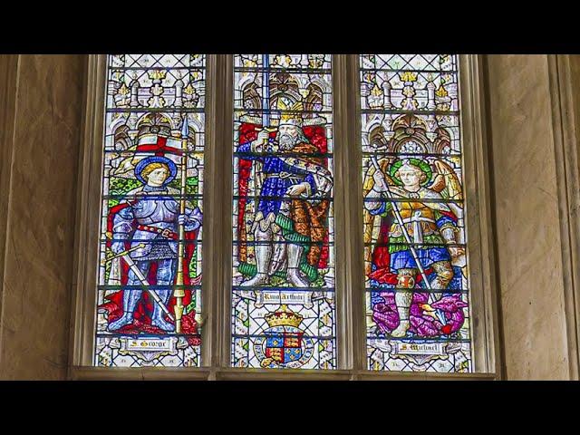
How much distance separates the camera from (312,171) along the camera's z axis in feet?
23.9

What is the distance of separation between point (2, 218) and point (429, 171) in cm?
278

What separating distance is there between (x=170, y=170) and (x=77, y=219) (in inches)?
24.9

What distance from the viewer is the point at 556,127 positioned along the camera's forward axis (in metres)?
6.34

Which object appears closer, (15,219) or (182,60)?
(15,219)

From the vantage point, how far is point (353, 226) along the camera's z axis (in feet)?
23.4

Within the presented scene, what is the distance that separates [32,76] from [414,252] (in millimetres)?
2443

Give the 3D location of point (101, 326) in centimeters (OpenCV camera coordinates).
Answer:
(-108, 63, 692)

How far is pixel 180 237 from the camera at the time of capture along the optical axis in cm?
711

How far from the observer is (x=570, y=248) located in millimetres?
6156

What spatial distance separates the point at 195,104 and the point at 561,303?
2.58 meters

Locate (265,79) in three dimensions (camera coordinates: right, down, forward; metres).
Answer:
(-0.15, -0.86, 7.50)

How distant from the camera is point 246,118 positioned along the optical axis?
739 cm

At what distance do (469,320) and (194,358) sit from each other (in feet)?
5.30

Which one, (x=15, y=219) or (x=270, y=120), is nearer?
(x=15, y=219)

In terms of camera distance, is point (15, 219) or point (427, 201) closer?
point (15, 219)

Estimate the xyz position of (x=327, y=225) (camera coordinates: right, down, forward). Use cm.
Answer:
(22, 5, 717)

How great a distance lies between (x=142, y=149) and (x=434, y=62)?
1919mm

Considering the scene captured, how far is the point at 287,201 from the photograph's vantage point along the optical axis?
23.6ft

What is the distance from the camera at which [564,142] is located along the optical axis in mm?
6285

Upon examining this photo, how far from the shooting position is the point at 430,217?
7254mm
